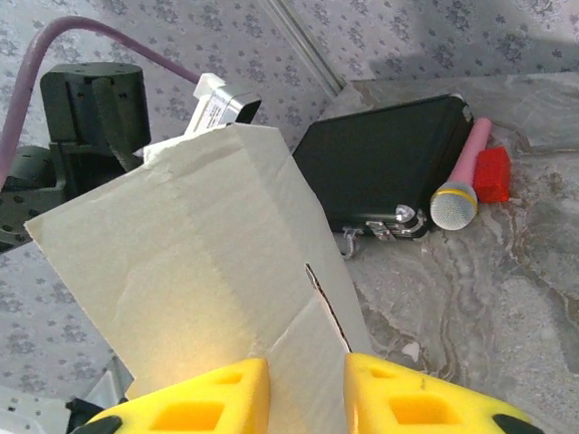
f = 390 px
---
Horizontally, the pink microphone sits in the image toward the right.
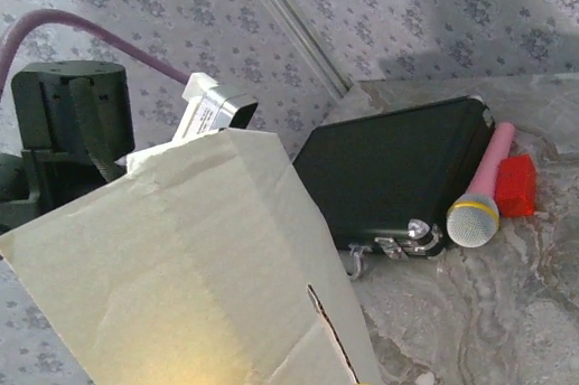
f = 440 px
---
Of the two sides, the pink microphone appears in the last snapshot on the right.
